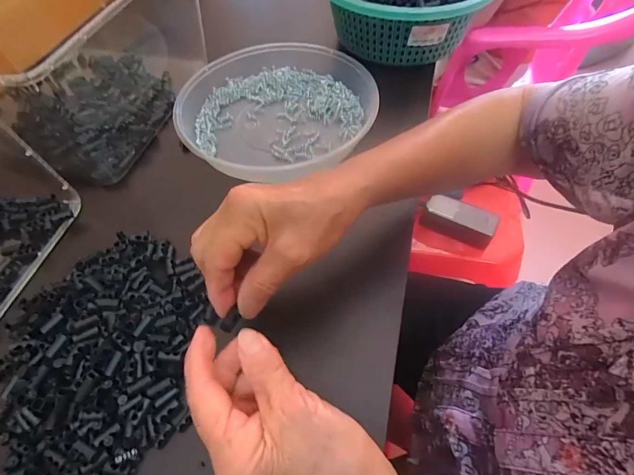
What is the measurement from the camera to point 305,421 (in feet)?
0.61

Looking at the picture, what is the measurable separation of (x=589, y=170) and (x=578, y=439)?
0.554 feet

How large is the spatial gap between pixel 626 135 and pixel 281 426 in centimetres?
25.9

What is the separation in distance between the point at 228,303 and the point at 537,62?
1.20 m

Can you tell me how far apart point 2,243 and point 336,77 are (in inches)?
16.87

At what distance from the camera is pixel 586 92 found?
0.812 ft

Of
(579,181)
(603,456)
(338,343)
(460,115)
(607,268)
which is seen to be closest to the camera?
(603,456)

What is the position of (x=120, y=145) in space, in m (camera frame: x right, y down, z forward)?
(-0.234, -0.110, 0.434)

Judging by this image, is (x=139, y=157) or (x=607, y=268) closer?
(x=607, y=268)

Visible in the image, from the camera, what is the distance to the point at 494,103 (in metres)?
0.30

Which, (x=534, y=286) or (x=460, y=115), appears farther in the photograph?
(x=534, y=286)

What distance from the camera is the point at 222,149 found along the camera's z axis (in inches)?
16.97

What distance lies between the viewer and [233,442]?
17.8 cm

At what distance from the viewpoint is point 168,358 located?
0.913ft

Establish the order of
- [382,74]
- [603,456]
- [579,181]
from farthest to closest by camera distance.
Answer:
[382,74] > [579,181] > [603,456]

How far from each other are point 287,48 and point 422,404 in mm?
475

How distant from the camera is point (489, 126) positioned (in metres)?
0.30

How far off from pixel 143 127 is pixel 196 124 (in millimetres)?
63

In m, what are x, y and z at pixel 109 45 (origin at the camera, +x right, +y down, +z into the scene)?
(-0.331, -0.307, 0.580)

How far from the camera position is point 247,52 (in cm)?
48.9

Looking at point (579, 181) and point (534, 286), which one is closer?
point (579, 181)

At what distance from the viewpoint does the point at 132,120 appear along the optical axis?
1.475 ft

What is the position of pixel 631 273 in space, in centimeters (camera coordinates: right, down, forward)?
(18.0, 2.1, 20.8)
